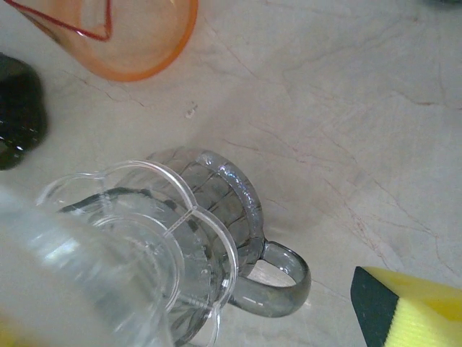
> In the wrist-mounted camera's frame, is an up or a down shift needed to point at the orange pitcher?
Up.
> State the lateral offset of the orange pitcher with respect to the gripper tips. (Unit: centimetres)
Left: 7.9 centimeters.
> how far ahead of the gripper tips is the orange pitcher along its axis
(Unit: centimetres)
Around 16.7 centimeters.
